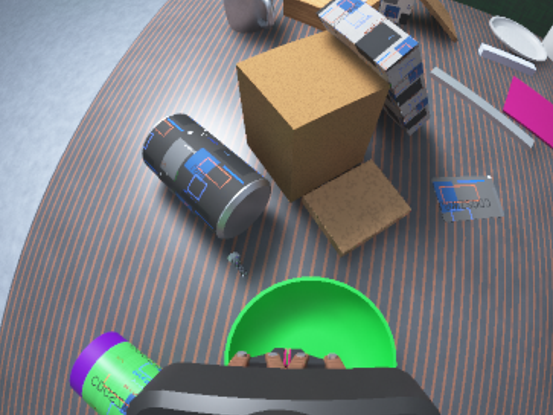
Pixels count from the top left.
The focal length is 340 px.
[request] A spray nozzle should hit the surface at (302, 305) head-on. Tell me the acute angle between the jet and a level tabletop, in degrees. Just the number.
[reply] 53
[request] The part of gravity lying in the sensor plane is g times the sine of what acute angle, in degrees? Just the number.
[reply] 25
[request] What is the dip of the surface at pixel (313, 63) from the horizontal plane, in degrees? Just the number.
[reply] 0
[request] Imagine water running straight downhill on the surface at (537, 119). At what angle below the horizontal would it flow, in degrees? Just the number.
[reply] 0
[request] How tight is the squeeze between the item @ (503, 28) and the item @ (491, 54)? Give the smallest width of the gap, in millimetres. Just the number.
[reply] 21
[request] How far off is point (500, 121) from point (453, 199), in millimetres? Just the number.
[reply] 161
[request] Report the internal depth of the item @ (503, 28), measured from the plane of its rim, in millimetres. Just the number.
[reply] 13
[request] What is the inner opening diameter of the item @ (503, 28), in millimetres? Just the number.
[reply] 124
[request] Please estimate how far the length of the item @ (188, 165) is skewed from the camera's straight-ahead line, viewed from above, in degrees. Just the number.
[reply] 44
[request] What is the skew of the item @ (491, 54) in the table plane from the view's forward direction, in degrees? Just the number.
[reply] 77
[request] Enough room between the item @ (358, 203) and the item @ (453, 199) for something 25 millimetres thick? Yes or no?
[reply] Yes
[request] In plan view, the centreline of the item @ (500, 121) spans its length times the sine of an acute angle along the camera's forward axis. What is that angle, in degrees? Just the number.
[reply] 42
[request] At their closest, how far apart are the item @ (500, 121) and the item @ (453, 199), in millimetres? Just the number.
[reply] 93
